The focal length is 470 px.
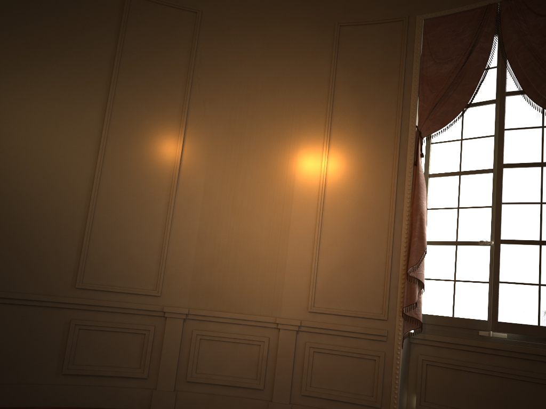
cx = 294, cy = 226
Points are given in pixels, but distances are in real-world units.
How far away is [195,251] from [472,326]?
246 cm

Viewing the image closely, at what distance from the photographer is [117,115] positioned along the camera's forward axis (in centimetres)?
432

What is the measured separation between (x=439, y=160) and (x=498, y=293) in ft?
4.31

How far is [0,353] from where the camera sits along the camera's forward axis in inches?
147

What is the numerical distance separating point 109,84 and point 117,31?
1.74 ft

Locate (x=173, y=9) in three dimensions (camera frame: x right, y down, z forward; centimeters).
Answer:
(-118, -211, 460)

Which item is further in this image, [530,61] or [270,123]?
[270,123]

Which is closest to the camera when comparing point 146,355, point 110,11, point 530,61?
point 530,61

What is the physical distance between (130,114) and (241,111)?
1.02m

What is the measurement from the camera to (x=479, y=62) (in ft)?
13.2

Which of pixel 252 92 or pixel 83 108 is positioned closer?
pixel 83 108

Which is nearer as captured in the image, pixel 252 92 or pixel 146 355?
pixel 146 355

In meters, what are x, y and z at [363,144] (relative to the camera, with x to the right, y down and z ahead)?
(0.63, -0.76, 4.35)

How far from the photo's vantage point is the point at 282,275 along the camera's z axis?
430cm

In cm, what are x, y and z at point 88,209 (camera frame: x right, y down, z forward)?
(-180, -15, 414)

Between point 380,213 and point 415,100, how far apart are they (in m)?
1.07

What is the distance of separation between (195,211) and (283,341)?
1.43 m

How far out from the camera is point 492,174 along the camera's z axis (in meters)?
3.98

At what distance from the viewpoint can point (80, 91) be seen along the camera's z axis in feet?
13.8

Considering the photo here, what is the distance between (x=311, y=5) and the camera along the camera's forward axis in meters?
4.72

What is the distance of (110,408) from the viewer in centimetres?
398

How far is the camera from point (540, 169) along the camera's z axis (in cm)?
370

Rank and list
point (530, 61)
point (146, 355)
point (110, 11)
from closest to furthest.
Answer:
point (530, 61)
point (146, 355)
point (110, 11)
